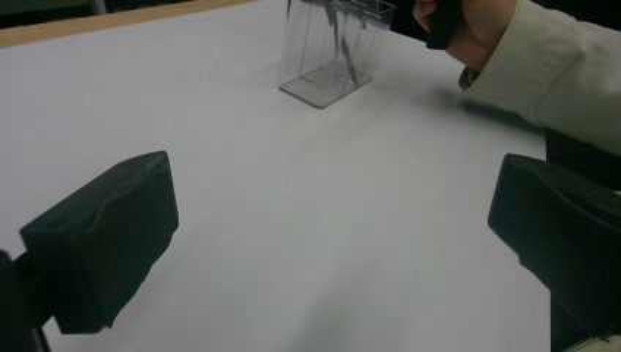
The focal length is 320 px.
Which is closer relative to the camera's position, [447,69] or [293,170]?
[293,170]

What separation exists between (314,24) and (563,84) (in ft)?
0.85

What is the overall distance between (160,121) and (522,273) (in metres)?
0.30

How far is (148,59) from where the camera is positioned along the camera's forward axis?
13.55 inches

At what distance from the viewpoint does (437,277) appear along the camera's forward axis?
0.20 m

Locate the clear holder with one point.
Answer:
[333,50]

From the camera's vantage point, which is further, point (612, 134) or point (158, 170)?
point (612, 134)

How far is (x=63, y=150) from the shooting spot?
0.735ft

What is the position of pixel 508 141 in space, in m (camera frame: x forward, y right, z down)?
(0.346, 0.217, -0.038)

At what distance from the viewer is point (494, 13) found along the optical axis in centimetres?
31.0

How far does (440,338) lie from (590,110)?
305mm

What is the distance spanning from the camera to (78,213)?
2.25 inches

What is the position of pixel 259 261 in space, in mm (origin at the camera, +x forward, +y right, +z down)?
(186, -30, 50)

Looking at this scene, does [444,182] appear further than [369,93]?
No

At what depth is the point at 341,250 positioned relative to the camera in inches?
7.93

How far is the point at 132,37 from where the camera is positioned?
37.8cm

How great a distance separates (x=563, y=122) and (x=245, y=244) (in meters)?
0.36

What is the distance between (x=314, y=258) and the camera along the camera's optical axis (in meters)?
0.19
